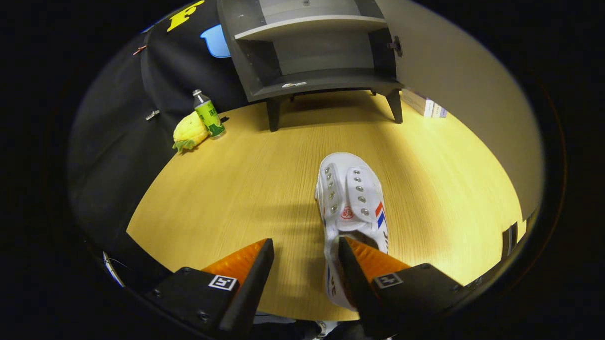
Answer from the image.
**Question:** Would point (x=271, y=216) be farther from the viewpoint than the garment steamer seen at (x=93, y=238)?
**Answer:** not in frame

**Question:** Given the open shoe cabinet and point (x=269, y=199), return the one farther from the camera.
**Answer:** the open shoe cabinet

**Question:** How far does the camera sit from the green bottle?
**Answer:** 44.3 cm

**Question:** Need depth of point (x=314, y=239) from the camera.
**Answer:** 20.7 cm

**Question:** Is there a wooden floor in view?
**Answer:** yes

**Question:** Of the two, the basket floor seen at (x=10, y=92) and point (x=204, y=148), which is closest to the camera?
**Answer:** can't see any basket floor

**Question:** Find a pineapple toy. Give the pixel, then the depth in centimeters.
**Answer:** (x=188, y=132), 46.4 cm

